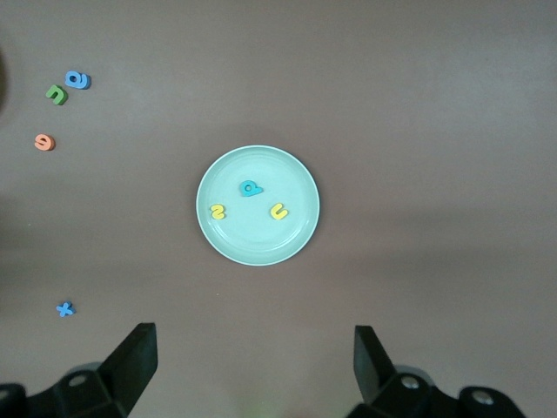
Check: the surface at (410, 23) nearer than 400 mm to camera? True or false? false
What's the spatial distance between the surface at (27, 351) and the surface at (36, 199)? ~297 mm
The surface at (36, 199) is how far from the camera? 571 mm.
i need the depth for the surface at (27, 351) 631 mm from the camera.
What depth does the camera see the surface at (273, 216) at? Depth: 565 mm.
What's the camera's distance to the surface at (308, 13)? 510 mm from the camera.
How far into the scene is the surface at (136, 171), counting from the camera? The surface at (136, 171) sits about 561 mm away.
